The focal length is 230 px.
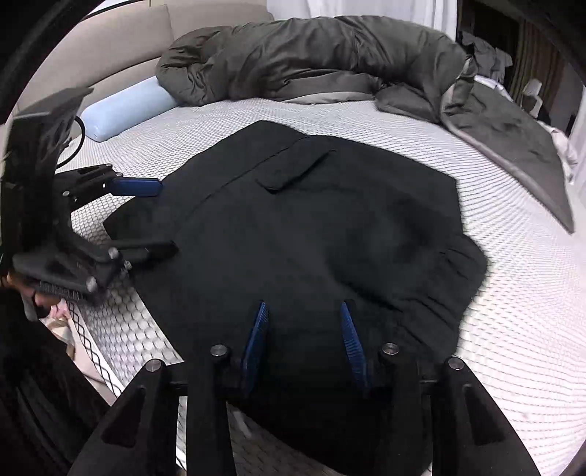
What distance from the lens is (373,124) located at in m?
0.454

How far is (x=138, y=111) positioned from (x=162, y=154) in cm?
45.2

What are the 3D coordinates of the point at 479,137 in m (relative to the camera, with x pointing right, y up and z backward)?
(0.474, 0.307, -0.406)

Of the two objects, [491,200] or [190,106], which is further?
[190,106]

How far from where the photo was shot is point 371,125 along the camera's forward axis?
444mm

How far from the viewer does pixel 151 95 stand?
526mm

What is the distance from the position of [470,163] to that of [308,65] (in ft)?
1.803

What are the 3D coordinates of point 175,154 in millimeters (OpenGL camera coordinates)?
(-239, 183, -346)

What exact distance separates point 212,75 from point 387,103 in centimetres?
56.1

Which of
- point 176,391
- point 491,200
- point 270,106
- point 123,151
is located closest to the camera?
point 176,391

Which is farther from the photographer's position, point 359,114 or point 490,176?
point 359,114

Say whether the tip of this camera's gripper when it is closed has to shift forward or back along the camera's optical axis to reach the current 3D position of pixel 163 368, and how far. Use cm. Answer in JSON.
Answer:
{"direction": "back", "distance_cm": 6.7}

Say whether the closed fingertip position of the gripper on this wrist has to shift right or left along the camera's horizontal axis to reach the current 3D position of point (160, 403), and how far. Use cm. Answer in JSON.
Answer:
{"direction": "left", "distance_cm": 4.6}

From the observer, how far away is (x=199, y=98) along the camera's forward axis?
57.6 cm

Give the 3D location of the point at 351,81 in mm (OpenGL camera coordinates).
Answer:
(160, 560, -575)

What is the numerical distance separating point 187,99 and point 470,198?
0.859 m

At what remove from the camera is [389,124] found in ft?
1.521

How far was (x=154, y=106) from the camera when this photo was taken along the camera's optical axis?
0.559 metres

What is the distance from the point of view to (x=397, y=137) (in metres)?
0.411

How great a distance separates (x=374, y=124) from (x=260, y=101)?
355mm

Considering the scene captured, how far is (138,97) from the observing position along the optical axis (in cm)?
49.1

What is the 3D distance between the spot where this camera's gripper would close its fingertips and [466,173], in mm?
414

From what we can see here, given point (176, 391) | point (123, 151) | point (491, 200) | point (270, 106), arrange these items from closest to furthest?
point (176, 391) → point (491, 200) → point (123, 151) → point (270, 106)

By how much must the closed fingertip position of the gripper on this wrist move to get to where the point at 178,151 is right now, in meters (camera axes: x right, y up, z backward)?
(-0.240, 0.228, -0.224)

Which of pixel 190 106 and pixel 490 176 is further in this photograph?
pixel 190 106

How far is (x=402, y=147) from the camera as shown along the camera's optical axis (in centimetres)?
37.7

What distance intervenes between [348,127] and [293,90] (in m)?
0.279
